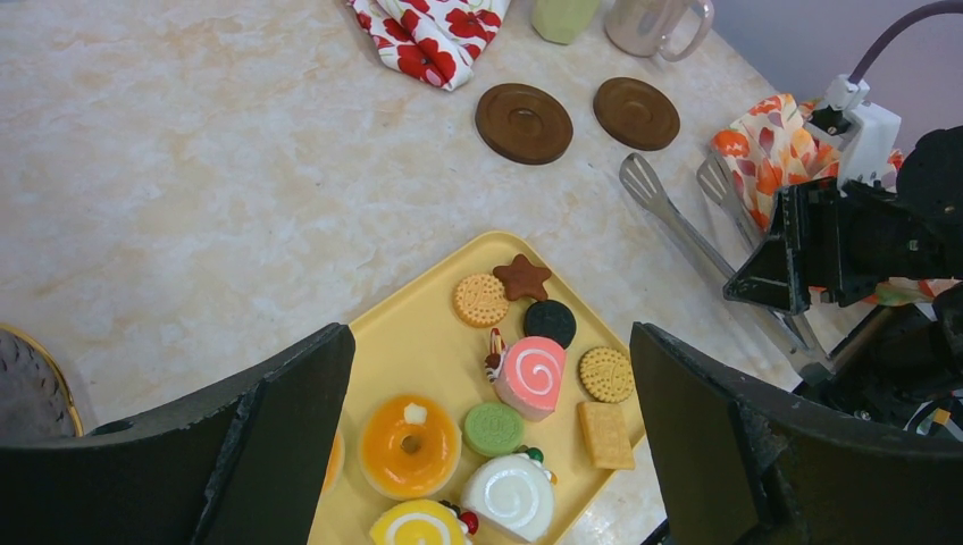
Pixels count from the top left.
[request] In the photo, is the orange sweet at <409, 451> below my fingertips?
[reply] Yep.
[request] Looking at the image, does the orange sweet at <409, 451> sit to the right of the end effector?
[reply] nope
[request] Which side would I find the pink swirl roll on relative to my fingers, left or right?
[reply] Right, as far as I can tell.
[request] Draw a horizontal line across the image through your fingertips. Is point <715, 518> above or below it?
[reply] Point <715, 518> appears below the fingertips in the image.
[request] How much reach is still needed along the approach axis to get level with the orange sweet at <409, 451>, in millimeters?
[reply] Roughly 41 millimeters.
